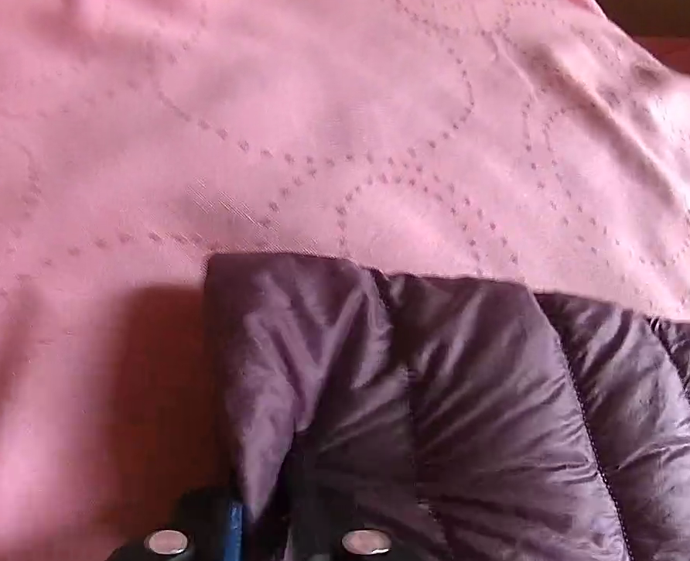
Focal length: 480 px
Measured from the camera, the closer of point (387, 462) and the pink bedspread @ (113, 126) is point (387, 462).
Of point (203, 408) and point (234, 229), the one sitting further away is point (234, 229).
The distance between the lens and point (237, 443) is 0.100 m.
